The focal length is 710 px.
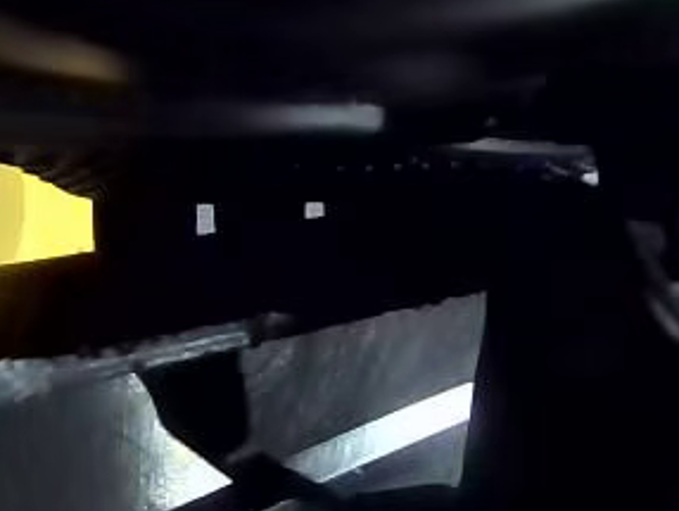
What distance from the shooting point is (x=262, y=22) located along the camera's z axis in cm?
5.0

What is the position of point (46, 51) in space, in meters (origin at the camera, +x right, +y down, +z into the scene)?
(-0.021, -0.015, 0.053)

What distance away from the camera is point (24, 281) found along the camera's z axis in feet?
0.258

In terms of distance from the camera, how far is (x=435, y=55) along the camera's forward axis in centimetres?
5.2

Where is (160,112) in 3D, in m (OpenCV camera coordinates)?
(-0.015, -0.011, 0.058)

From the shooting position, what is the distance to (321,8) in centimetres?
5.0

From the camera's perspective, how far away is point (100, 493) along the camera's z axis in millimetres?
76

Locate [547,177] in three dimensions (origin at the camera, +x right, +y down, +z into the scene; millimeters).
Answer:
(20, -7, 71)

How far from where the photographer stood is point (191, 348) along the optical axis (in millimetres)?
73

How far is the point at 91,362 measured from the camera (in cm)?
6.7

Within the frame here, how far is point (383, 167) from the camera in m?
0.077

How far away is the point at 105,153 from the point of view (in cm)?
6.8
